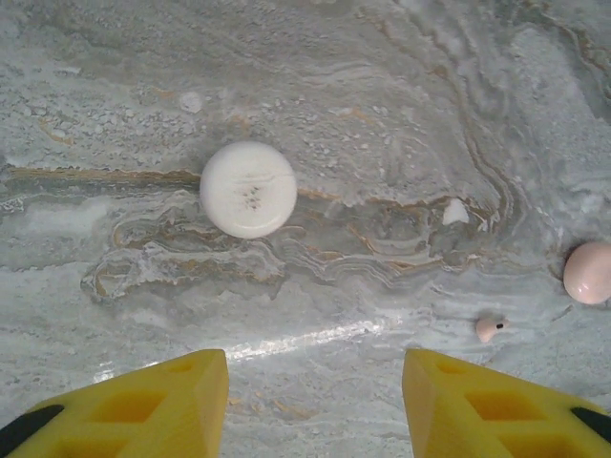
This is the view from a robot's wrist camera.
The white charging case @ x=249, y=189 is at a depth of 18.4cm.
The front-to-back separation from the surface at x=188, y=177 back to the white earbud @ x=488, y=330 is 7.5cm.
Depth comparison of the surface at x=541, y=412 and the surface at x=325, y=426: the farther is the surface at x=325, y=426.
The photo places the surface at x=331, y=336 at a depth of 24.0cm.
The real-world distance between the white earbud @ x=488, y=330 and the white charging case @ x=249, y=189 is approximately 20.3cm.
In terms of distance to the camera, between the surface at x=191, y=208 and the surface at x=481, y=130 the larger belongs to the surface at x=481, y=130.
